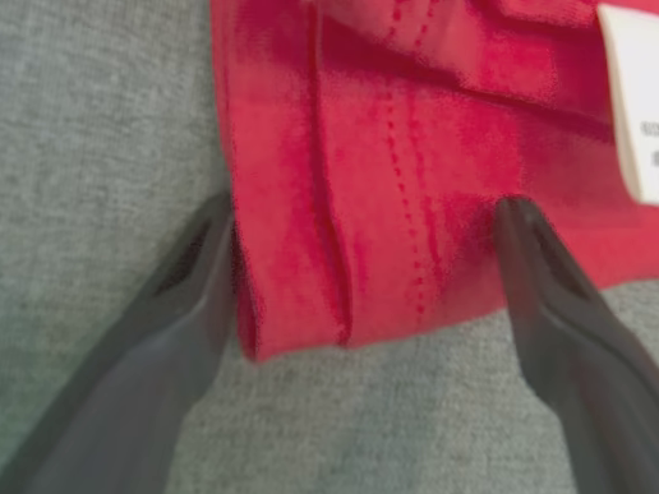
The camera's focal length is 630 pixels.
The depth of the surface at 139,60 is 88 millimeters.
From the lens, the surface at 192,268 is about 88 millimeters away.
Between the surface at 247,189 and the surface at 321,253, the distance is 15 millimeters.
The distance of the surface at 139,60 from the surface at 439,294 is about 60 millimeters.
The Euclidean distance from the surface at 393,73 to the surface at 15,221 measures 60 millimeters.
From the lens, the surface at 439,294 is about 104 millimeters away.
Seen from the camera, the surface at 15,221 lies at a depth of 84 millimeters.
